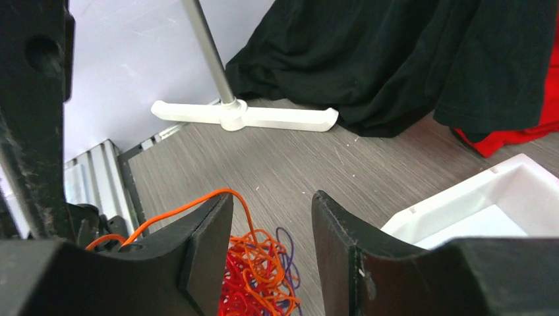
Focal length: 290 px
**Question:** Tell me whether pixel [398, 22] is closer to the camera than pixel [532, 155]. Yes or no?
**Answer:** Yes.

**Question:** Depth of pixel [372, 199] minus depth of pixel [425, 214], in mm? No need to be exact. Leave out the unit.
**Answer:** 100

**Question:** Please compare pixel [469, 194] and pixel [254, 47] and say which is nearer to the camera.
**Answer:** pixel [469, 194]

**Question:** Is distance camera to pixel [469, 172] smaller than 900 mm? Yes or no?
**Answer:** Yes.

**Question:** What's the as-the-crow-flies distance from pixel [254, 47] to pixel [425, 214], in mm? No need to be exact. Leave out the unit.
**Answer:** 480

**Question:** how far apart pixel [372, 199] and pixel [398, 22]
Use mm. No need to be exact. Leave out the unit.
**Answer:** 206

